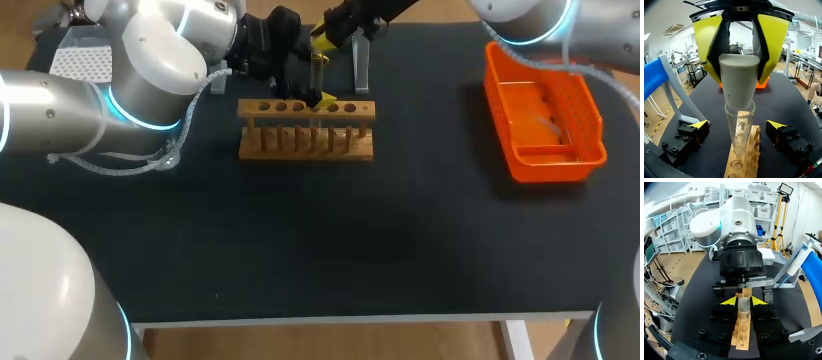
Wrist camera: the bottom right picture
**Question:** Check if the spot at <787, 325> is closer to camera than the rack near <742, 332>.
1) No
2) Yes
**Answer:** 1

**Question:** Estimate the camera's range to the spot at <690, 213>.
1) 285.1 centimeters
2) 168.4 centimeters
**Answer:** 2

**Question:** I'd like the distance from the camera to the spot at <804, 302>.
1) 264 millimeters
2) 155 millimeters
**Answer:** 1

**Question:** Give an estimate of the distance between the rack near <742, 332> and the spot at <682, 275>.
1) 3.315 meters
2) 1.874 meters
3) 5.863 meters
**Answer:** 2

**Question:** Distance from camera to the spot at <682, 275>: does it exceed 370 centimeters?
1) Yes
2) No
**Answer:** 2

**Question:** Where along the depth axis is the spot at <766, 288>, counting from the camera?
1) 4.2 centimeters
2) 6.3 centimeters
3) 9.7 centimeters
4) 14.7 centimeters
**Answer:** 4

